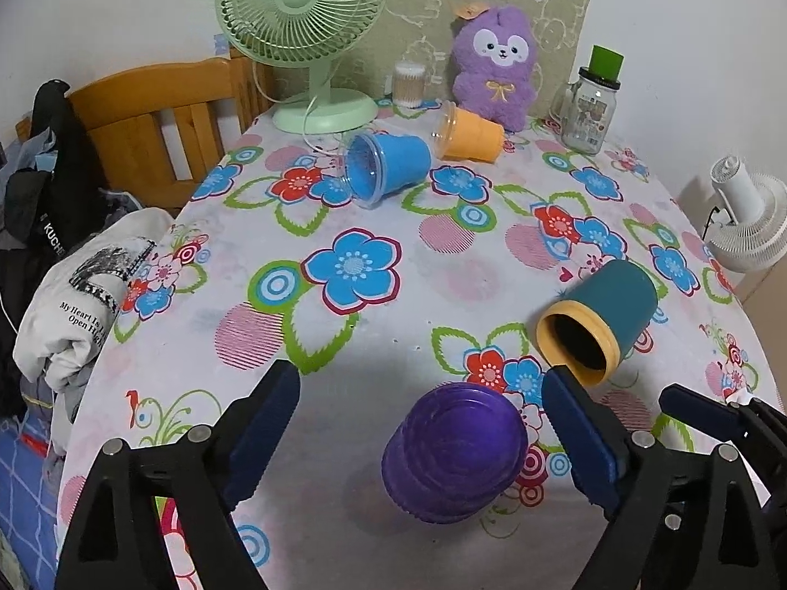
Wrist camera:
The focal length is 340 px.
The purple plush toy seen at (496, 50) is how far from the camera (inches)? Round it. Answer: Roughly 18 in.
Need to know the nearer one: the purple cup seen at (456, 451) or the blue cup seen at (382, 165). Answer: The purple cup.
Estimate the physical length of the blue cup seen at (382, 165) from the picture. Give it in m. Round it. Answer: Roughly 0.10 m.
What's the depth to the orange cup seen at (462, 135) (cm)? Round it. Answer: Roughly 39 cm.
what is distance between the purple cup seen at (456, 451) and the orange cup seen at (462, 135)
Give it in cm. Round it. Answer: Roughly 36 cm.
